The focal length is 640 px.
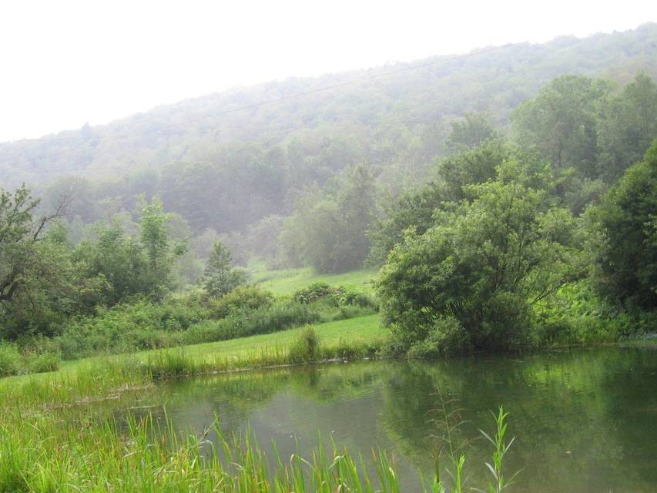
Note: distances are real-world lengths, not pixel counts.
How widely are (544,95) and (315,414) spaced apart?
5394 cm

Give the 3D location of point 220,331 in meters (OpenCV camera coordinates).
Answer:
(-5.45, 4.31, 32.71)

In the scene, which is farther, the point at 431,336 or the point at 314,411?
the point at 431,336

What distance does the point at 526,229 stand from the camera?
20.3m

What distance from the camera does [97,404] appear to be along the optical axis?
55.8ft

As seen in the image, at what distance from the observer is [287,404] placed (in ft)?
50.1

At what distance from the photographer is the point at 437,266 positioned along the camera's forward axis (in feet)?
65.8

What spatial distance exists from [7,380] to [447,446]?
47.9 feet

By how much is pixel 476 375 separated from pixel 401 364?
3885mm

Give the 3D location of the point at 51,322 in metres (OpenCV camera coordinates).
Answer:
(-14.56, 4.00, 34.33)

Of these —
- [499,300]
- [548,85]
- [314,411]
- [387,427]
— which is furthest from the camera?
[548,85]

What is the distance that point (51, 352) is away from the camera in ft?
96.5

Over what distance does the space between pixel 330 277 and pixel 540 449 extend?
55.4 metres

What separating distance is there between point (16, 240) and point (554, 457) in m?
30.4

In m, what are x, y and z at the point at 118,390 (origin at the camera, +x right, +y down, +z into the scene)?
(-6.08, 4.18, 18.80)

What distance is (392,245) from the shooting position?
135ft

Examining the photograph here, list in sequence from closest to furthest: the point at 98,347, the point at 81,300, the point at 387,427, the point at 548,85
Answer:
the point at 387,427 → the point at 98,347 → the point at 81,300 → the point at 548,85

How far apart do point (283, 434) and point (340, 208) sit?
6172 centimetres

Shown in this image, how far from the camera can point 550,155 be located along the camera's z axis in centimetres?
5574

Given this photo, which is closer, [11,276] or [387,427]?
[387,427]

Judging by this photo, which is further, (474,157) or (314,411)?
(474,157)

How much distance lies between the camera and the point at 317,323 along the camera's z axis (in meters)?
33.0

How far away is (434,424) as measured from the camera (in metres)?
11.7
